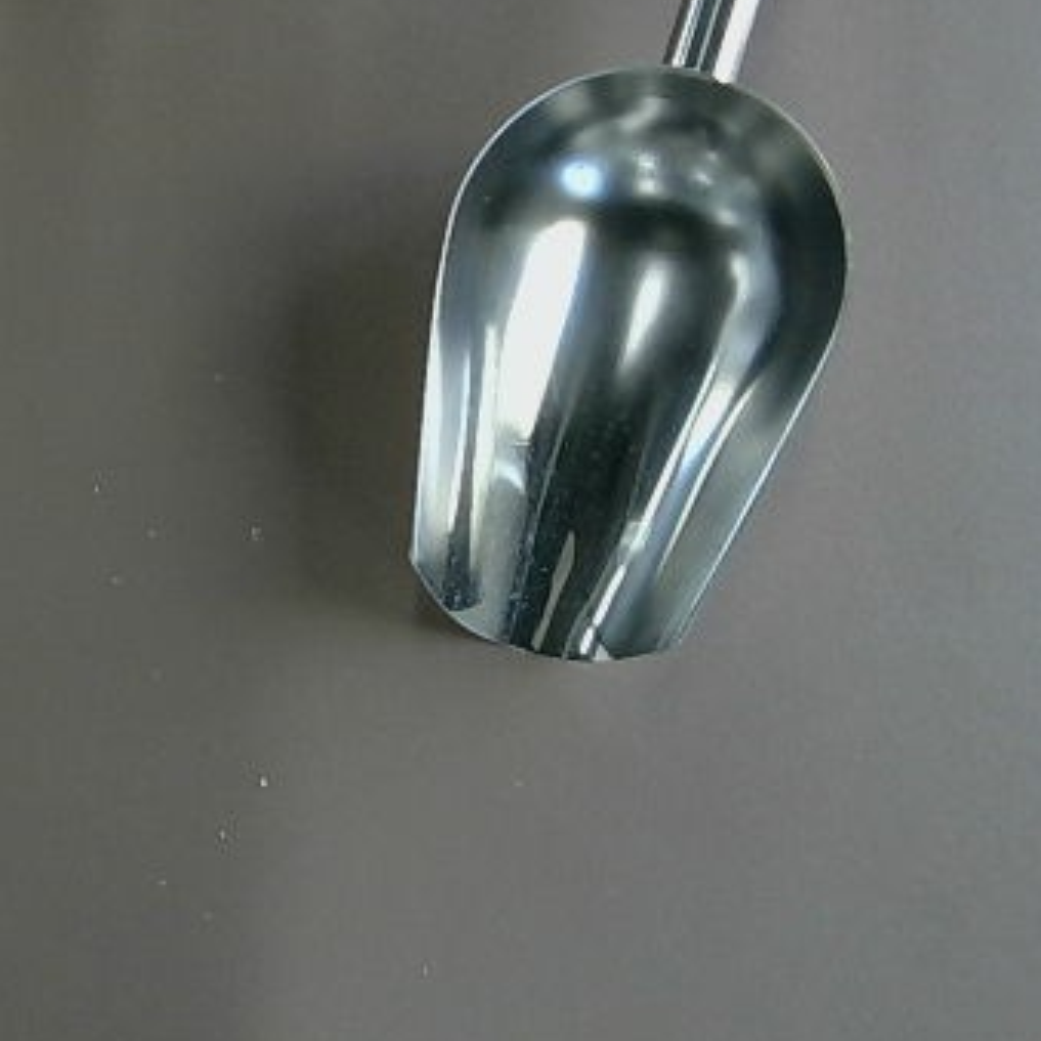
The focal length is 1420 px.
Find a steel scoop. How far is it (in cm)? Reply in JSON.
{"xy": [618, 397], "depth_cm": 35.8}
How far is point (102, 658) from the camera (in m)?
0.37
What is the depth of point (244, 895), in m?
0.36
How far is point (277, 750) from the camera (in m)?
0.36
